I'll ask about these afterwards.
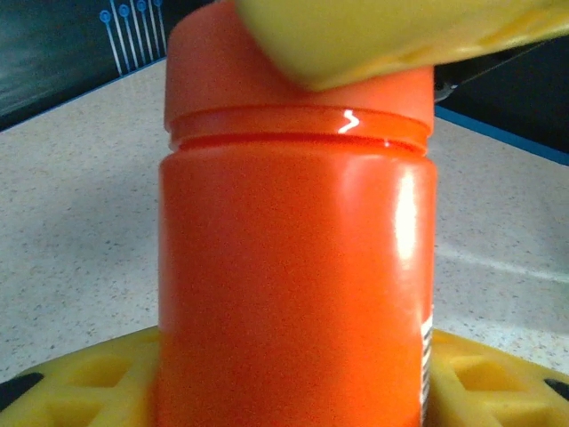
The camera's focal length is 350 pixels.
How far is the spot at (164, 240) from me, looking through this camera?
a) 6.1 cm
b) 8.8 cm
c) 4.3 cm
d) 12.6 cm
a
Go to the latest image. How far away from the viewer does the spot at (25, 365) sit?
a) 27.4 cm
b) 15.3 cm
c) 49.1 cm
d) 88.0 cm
a
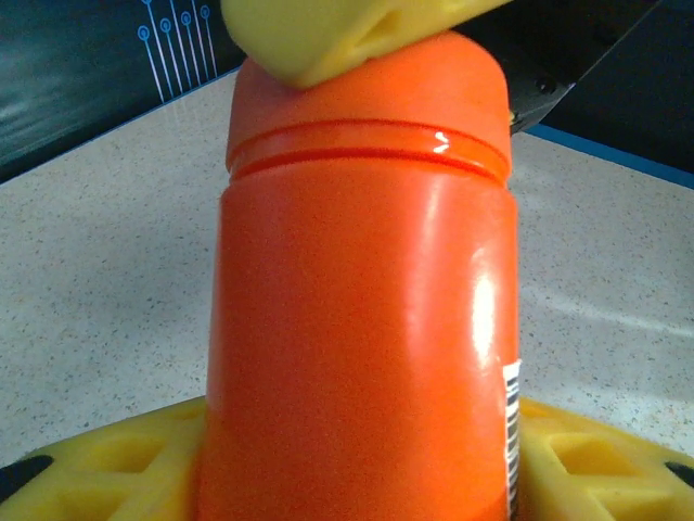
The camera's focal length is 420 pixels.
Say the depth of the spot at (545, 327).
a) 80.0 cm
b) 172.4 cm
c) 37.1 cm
c
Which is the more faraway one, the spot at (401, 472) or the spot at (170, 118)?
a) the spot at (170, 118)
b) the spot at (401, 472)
a
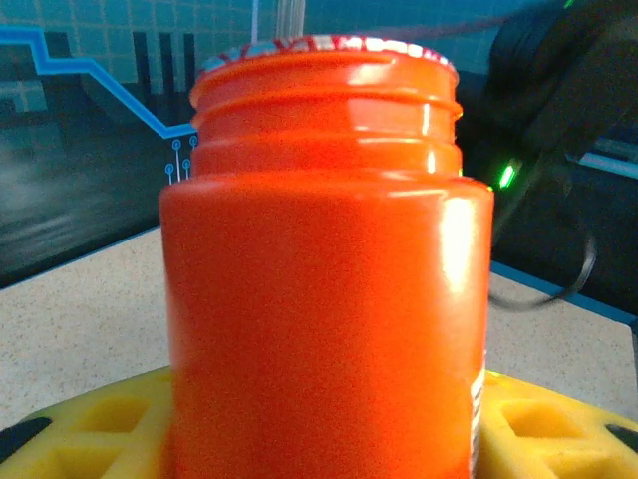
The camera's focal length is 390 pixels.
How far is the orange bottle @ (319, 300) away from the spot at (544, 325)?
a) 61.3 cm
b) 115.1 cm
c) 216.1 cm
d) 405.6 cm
a
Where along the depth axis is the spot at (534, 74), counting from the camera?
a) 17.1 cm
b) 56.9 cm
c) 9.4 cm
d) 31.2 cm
a
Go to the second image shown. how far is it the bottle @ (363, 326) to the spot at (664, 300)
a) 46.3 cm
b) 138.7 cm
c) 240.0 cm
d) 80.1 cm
a
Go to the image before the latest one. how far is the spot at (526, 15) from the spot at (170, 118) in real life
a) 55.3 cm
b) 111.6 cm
a
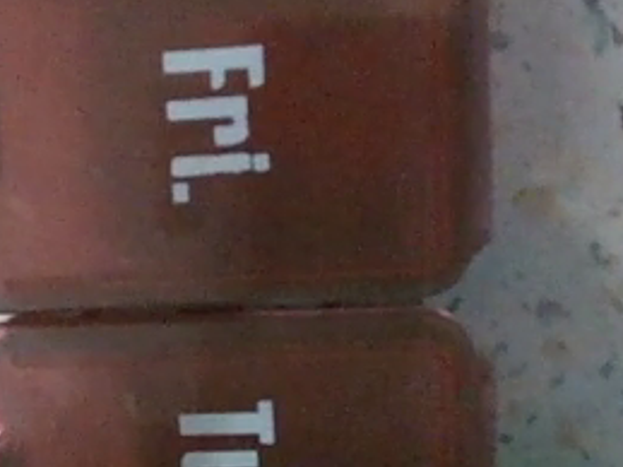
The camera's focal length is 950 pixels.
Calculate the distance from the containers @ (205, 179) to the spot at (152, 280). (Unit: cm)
0.8 cm
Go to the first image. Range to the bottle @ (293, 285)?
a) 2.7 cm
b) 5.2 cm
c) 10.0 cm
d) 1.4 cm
b
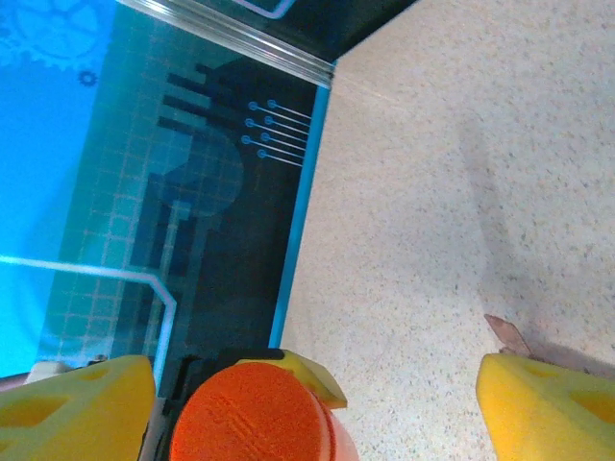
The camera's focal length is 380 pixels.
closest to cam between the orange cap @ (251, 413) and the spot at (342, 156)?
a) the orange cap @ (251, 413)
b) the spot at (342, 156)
a
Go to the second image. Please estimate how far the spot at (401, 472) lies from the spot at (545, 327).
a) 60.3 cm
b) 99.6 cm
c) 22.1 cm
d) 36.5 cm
d
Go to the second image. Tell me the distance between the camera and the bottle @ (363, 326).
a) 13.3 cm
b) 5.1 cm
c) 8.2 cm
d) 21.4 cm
b
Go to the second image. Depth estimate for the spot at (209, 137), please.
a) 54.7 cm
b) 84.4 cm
a
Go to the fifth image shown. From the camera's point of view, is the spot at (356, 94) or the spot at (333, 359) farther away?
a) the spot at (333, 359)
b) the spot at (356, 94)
b
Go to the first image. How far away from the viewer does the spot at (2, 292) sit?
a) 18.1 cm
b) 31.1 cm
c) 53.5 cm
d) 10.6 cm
b
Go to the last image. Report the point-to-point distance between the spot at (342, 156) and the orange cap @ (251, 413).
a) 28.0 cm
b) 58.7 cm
b
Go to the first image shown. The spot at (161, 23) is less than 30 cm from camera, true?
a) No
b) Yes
a
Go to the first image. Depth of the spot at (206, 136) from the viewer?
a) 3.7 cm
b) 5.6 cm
b
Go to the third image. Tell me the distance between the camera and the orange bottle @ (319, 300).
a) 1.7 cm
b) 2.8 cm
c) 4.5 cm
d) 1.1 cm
c
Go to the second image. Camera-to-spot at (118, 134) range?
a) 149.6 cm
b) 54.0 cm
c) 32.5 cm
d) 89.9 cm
b
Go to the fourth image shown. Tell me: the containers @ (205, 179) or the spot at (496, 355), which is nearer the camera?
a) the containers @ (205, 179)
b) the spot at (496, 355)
a
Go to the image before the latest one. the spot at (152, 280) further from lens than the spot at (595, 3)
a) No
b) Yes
a
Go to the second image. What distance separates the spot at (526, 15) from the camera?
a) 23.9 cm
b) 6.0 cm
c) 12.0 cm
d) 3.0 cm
c
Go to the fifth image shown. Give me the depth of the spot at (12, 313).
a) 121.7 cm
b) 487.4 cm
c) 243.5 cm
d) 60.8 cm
d
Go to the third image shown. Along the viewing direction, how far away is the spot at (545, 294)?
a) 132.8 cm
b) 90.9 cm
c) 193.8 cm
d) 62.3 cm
d
